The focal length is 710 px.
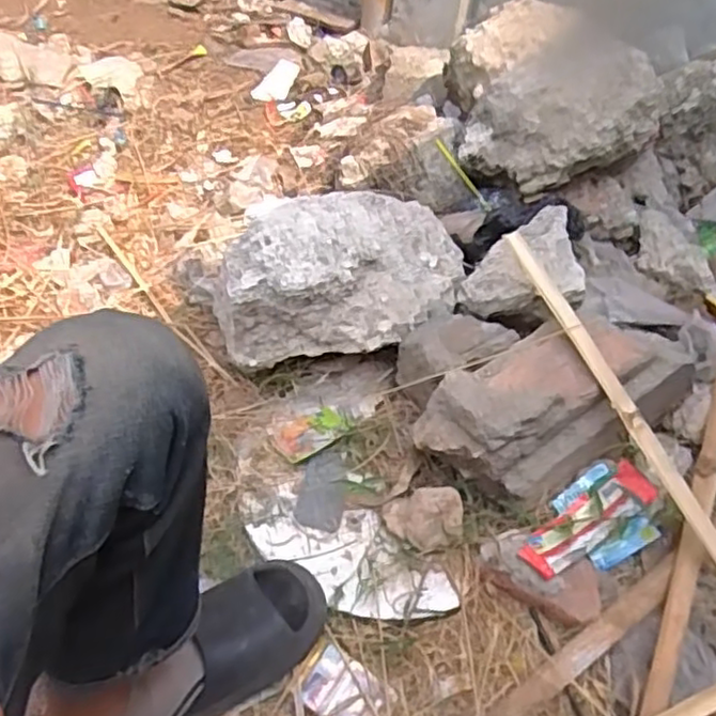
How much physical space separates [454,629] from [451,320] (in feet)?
1.26

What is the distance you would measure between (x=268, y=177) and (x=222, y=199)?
4.17 inches

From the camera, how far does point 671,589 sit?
2.616 ft

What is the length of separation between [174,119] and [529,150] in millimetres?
722

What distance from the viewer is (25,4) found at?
62.88 inches

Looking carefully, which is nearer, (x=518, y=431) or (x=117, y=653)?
(x=117, y=653)

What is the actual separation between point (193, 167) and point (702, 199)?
93.0cm

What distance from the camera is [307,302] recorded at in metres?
0.90

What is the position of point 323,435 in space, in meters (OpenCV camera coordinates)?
(-0.048, 0.104, 0.961)

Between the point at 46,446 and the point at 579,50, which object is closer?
the point at 46,446

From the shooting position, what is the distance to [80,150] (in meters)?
1.31

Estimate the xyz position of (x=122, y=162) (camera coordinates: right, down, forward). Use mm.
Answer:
(-448, -371, 1311)

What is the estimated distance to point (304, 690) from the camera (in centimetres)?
77.8

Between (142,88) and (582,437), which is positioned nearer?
(582,437)

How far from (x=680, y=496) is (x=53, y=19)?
64.62 inches

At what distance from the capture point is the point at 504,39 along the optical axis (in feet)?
3.94

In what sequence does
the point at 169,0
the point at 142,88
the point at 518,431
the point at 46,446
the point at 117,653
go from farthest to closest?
the point at 169,0 → the point at 142,88 → the point at 518,431 → the point at 117,653 → the point at 46,446

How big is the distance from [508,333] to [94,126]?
0.92 metres

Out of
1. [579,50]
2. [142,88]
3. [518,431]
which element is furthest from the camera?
[142,88]

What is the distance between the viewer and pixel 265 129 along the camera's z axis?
4.692ft

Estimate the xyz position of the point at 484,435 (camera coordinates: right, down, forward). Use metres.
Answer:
(0.146, 0.089, 0.829)

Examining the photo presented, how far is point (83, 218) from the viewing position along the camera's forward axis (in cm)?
120.0

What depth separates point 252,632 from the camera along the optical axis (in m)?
0.76
